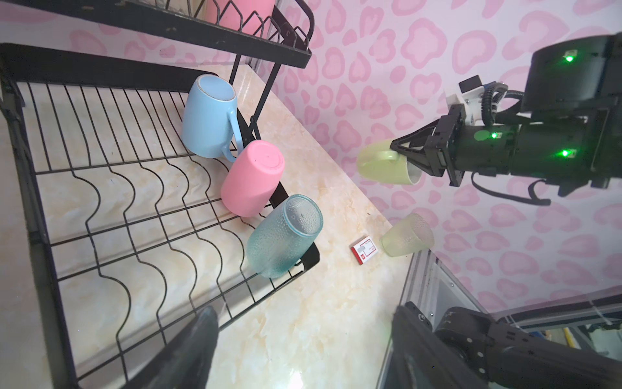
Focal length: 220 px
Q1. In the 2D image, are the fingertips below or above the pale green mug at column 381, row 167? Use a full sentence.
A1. In the 2D image, the fingertips are below the pale green mug at column 381, row 167.

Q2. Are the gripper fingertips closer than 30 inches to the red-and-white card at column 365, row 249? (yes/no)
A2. Yes

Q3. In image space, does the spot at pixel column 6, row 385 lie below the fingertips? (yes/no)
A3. Yes.

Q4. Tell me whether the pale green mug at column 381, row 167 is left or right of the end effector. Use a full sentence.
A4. From the hand's current position, the pale green mug at column 381, row 167 is to the right.

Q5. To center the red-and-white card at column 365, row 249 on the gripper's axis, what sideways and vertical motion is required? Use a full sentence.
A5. It's 5.5 inches to the right and 9.4 inches down in the gripper's frame.

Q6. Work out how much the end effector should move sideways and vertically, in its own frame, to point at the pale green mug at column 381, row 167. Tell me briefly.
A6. Move 5.3 inches to the right and 1.7 inches down.

